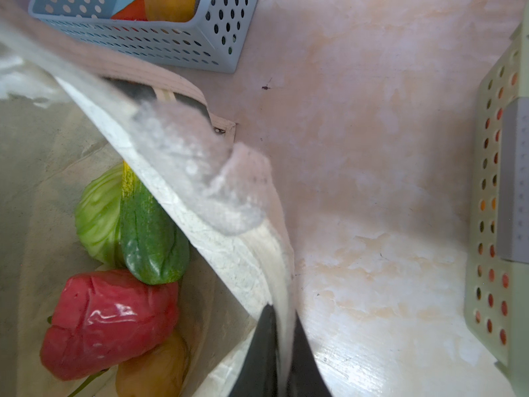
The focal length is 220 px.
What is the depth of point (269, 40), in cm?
26.9
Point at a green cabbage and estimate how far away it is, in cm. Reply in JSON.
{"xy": [98, 205], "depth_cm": 18.0}
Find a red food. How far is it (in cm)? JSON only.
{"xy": [116, 316], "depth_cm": 15.1}
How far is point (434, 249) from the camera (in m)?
0.188
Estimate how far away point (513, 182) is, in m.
0.113
